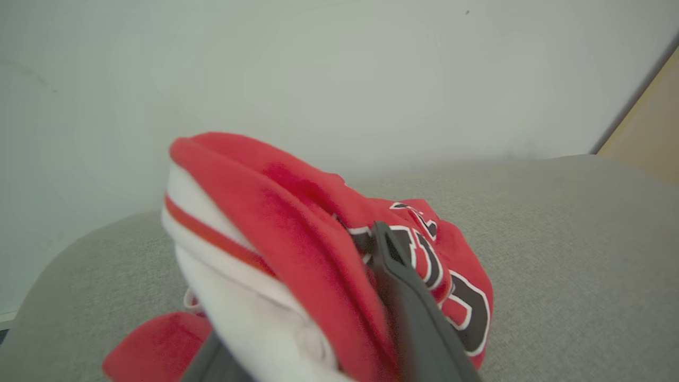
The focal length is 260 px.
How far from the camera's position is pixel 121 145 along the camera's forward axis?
0.298m

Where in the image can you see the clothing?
(297, 222)

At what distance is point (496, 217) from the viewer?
9.52 inches

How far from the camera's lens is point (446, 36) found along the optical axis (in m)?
0.348

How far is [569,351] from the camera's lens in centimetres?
14.3

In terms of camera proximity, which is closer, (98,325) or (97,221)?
(98,325)

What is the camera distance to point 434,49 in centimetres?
35.5

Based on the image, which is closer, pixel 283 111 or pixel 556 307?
pixel 556 307

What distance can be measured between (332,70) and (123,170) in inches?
11.55

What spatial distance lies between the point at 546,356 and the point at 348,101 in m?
0.342

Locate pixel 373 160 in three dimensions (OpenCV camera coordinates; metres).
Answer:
(0.058, -0.088, 0.447)

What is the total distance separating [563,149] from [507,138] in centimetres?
23.8

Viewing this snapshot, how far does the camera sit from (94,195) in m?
0.323

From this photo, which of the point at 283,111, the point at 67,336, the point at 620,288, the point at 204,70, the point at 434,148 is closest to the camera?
the point at 67,336

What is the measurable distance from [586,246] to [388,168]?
0.997 feet

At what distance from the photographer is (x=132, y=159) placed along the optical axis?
31.3cm

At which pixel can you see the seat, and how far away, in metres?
(557,238), 0.226 metres

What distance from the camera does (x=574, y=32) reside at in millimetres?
412

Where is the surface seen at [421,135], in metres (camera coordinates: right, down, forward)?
(0.143, -0.133, 0.447)
